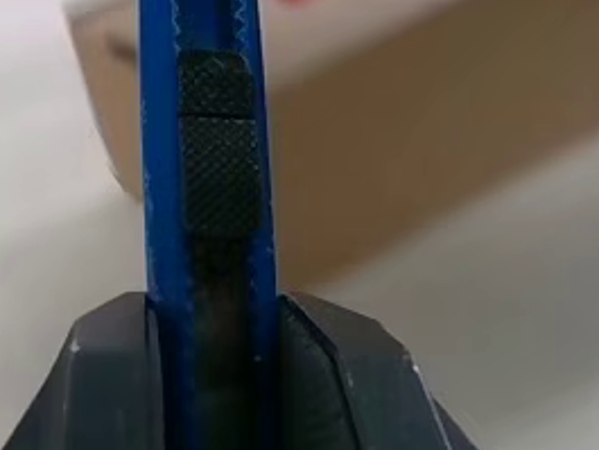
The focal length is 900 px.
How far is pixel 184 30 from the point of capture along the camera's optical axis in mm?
100

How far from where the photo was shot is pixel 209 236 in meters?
0.090

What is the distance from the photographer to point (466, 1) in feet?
0.673

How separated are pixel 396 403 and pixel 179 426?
2.3cm

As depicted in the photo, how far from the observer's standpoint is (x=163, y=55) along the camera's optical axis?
0.322 feet

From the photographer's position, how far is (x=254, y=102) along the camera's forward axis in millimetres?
97

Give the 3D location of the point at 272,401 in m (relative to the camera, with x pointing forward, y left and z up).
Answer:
(0.086, 0.003, -0.017)

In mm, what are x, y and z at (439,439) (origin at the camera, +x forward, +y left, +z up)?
(69, -10, -16)

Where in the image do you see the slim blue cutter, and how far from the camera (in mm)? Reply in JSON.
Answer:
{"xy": [202, 62], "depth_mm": 98}

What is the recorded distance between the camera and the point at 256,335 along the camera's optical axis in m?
0.088

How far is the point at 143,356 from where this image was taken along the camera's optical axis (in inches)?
2.93

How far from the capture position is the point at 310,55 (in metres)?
0.189

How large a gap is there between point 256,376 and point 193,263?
1.3cm

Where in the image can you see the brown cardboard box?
(450, 39)
